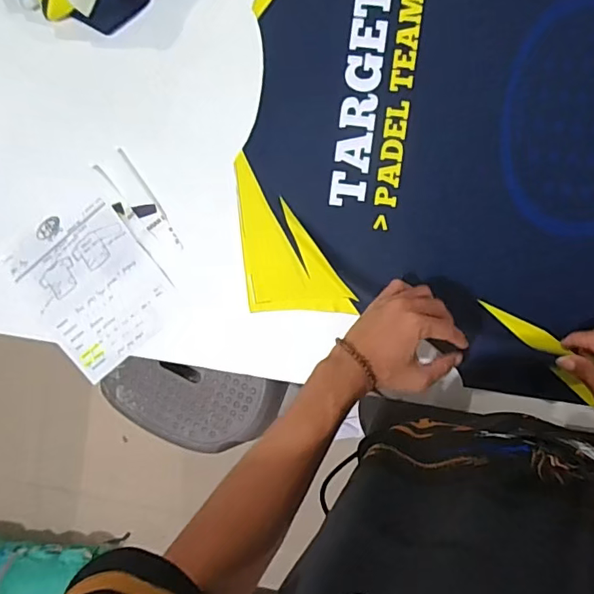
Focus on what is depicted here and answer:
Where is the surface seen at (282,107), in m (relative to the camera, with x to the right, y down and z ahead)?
(-0.012, -0.218, 0.578)

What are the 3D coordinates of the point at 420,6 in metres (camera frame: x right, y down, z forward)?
(0.139, -0.324, 0.531)

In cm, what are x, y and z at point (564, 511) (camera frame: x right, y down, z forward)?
(17.0, 13.5, 29.8)

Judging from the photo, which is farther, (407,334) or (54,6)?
(54,6)

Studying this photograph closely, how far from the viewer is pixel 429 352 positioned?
0.557 metres

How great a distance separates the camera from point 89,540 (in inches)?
64.07

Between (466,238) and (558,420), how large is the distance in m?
0.229

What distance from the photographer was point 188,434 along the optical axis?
102.9cm

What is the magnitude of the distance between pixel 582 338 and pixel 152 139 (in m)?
0.524

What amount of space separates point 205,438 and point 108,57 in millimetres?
683

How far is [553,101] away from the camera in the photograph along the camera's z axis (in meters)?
0.509

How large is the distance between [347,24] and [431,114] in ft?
0.457

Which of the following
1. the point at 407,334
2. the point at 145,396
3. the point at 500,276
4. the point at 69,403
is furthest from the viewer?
the point at 69,403

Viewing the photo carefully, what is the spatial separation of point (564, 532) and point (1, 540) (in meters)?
1.754

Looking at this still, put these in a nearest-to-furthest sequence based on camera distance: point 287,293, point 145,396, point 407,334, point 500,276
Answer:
point 407,334, point 500,276, point 287,293, point 145,396

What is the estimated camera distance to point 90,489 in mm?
1637

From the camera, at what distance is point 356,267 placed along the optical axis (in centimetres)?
57.2

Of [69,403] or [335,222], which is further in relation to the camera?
[69,403]

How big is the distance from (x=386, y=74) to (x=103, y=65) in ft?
1.091

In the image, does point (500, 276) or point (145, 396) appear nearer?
point (500, 276)

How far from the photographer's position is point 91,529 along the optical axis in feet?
5.388

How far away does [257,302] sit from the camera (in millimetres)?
609

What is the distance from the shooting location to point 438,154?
1.770 feet
